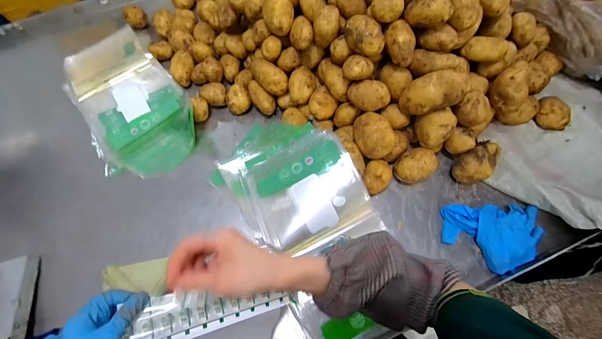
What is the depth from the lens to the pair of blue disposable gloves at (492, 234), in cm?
50.6
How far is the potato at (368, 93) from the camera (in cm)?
53.2
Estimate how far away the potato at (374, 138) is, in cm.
53.4
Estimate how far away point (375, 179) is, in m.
0.533
